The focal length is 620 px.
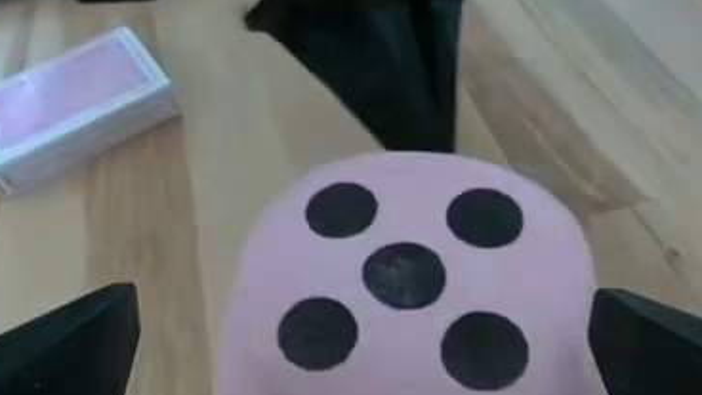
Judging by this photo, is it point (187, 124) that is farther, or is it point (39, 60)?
point (39, 60)

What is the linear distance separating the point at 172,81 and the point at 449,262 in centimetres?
22.8

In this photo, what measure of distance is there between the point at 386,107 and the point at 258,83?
0.132 m

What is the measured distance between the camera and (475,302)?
0.130 metres

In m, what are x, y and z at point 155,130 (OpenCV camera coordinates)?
(-0.094, -0.032, 0.294)

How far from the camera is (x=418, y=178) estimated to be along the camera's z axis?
0.149m

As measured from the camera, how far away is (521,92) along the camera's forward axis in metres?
0.286

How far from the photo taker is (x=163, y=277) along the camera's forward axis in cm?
23.7

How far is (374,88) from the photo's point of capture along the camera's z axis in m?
0.195

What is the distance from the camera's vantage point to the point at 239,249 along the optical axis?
9.56 inches

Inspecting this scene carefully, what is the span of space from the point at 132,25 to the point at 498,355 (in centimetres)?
31.2

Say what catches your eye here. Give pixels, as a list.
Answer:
- die (409,327)

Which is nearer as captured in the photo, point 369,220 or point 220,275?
point 369,220

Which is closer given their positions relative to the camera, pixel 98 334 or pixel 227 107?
pixel 98 334

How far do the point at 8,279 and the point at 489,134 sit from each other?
20.9 centimetres

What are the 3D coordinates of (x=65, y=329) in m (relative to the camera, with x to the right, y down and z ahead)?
(-0.039, 0.018, 0.083)

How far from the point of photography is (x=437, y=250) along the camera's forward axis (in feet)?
0.451

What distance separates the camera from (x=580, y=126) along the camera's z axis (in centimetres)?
26.7
